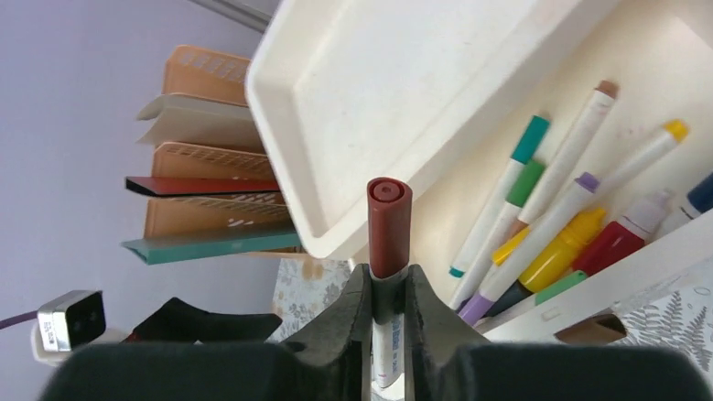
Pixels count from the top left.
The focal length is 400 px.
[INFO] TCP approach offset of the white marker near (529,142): 0.121 meters
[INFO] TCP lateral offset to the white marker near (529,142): right by 0.089 meters
